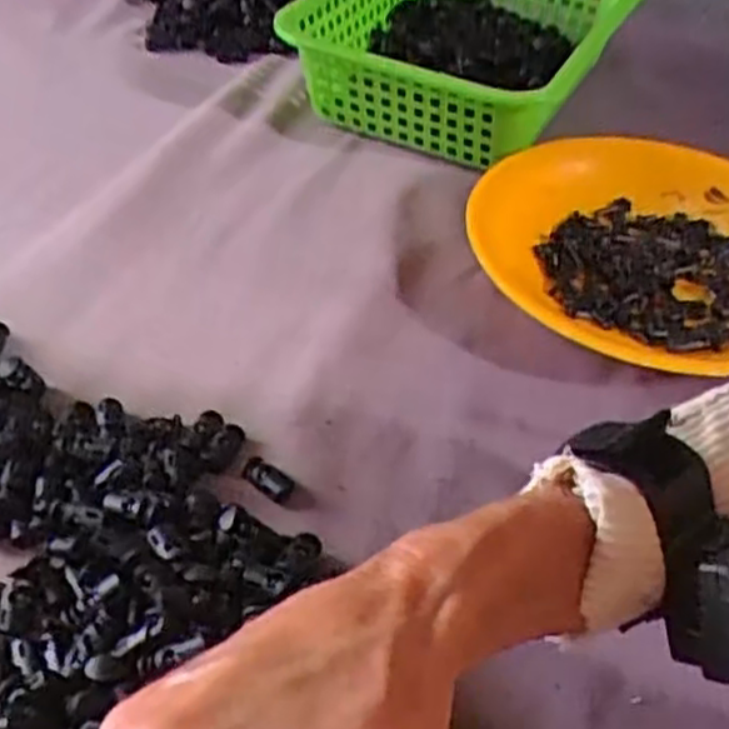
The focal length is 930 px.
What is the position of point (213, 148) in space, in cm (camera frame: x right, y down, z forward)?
(-10.9, -15.7, 68.8)

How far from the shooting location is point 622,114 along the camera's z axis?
87.3cm

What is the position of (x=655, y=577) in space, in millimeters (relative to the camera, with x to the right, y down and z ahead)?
(84, 62, 265)

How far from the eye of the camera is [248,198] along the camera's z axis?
2.133ft

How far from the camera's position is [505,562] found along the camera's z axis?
0.238m

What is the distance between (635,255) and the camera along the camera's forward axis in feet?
2.033

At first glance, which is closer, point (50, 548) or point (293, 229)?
point (50, 548)

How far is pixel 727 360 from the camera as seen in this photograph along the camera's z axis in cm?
51.2

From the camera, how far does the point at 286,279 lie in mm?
591

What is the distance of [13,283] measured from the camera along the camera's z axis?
0.575 meters

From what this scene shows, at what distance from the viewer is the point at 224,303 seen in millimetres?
569

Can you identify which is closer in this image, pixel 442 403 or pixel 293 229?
pixel 442 403

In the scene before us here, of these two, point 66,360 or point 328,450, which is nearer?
point 328,450

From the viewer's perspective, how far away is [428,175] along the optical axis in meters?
0.697

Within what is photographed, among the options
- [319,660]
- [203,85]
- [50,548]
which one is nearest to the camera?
[319,660]

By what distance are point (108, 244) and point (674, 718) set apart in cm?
43.0

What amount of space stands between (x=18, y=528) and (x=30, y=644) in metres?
0.063

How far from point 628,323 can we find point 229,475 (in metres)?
0.264

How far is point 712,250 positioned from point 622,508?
0.433m

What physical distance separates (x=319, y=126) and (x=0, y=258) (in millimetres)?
263

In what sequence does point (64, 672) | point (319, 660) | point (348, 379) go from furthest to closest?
point (348, 379)
point (64, 672)
point (319, 660)

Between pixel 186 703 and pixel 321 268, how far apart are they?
424 mm

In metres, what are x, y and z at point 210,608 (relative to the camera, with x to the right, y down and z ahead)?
(-0.061, 0.097, 0.375)
